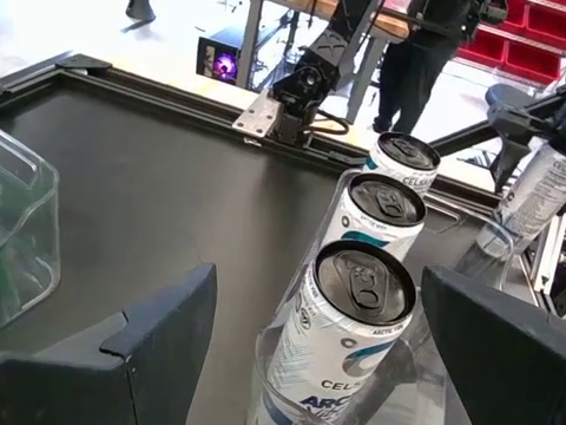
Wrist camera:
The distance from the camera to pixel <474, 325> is 3.1in.
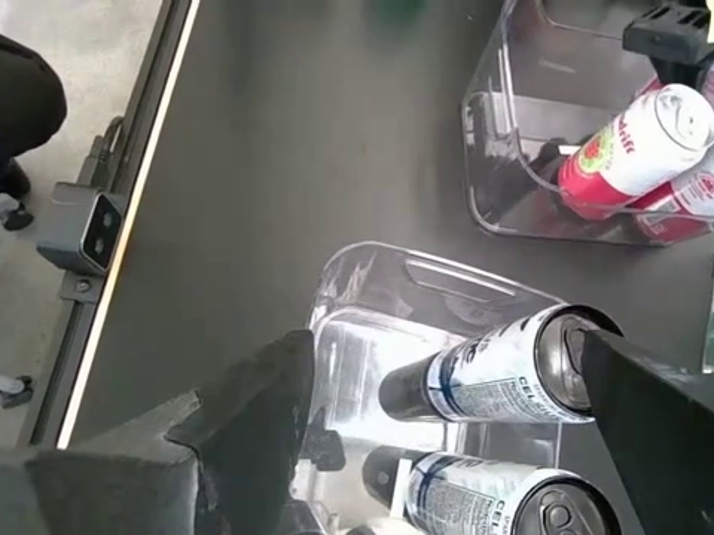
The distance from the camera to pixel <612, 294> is 16.3in.
